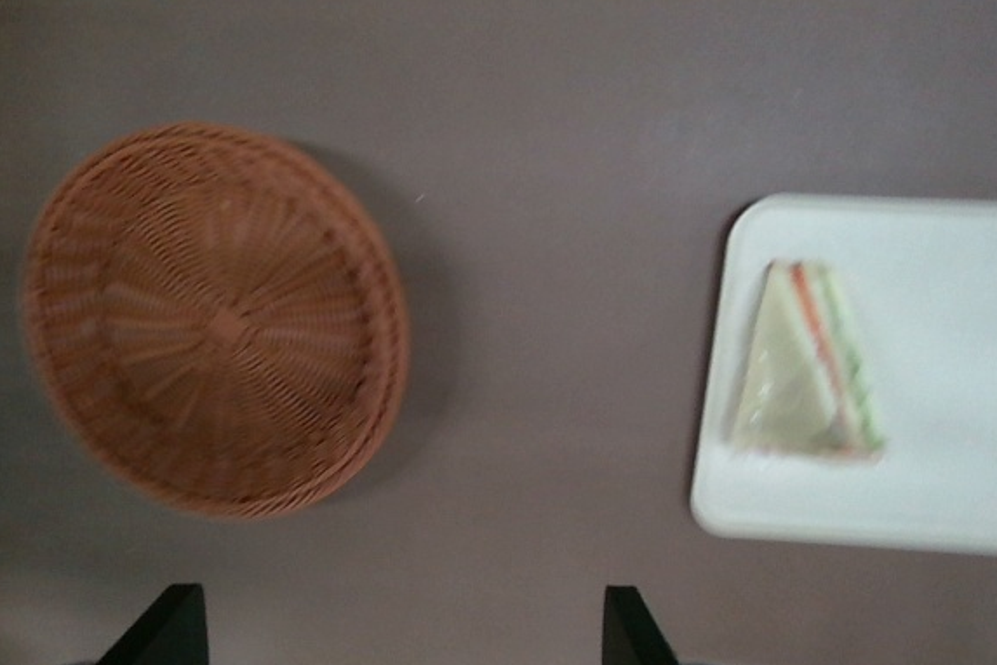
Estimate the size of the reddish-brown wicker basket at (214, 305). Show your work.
Real size ≈ 28.7 cm
Opposite edges: (89, 160), (347, 478)
Apparent size = √((347 − 89)² + (478 − 160)²) = 409 px
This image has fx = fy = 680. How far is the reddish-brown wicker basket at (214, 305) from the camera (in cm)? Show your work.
Distance = focal length × real size / apparent size = 680 × 28.7 / 409 = 47.7 cm
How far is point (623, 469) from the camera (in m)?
0.549
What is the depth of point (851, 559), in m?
0.553
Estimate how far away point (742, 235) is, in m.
0.485
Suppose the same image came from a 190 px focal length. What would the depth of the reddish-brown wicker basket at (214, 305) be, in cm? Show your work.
Distance = focal length × real size / apparent size = 190 × 28.7 / 409 = 13.3 cm
